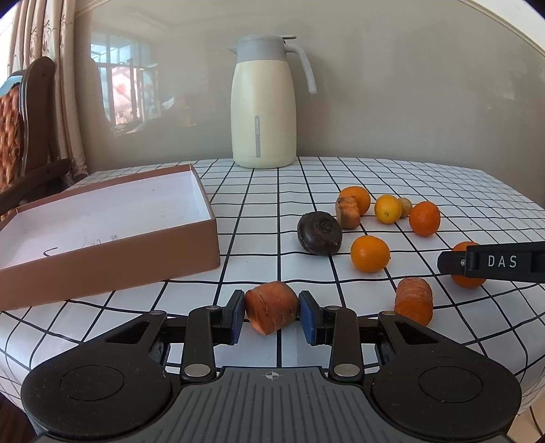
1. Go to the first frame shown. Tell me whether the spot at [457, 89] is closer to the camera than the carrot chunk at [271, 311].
No
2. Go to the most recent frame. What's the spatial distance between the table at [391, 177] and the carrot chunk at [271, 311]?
0.413 m
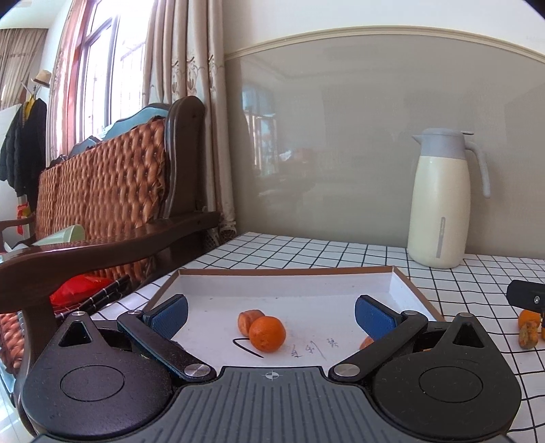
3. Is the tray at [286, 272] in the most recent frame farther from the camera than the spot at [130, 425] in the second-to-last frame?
Yes
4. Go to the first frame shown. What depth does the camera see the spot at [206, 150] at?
0.600 m
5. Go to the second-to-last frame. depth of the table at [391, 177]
0.443 m
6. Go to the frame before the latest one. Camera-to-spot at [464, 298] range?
0.165 m
